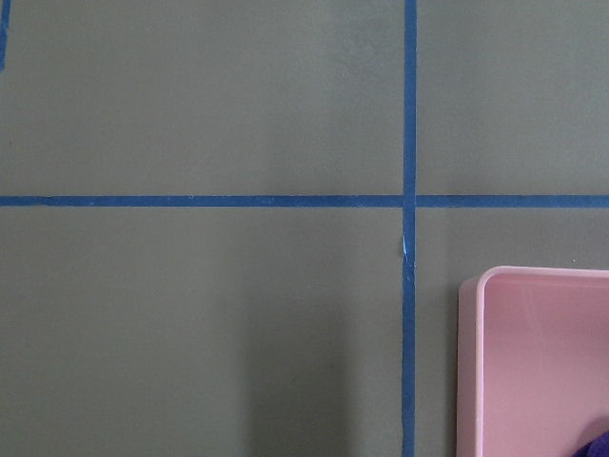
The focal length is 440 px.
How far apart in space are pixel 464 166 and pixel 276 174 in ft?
0.523

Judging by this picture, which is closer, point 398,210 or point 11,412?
point 398,210

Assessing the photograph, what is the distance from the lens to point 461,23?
376 mm

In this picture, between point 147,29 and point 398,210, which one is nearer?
point 398,210

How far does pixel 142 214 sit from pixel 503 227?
1.027 ft

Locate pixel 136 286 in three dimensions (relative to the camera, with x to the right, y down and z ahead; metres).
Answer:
(-0.152, 0.053, 0.396)

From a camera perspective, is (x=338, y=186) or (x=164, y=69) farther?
(x=164, y=69)

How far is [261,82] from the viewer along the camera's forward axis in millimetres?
397

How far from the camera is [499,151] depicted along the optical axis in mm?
362

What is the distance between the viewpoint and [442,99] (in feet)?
1.222

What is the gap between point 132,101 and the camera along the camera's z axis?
1.355 ft

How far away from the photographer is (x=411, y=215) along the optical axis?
368 mm

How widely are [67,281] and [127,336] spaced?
79 millimetres

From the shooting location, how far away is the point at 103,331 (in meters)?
0.397

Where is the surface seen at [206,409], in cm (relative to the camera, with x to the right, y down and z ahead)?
(-8.5, 15.7, 37.7)

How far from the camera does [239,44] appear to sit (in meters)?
0.403

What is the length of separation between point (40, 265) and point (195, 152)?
0.181m

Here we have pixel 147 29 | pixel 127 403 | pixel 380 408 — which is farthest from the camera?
pixel 147 29

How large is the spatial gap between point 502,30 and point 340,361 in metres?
0.309

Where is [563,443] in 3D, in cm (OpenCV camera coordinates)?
(19.7, 16.5, 33.4)

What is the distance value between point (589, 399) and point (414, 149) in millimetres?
237

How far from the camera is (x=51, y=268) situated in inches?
16.13

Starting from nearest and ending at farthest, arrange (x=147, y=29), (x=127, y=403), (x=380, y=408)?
1. (x=380, y=408)
2. (x=127, y=403)
3. (x=147, y=29)
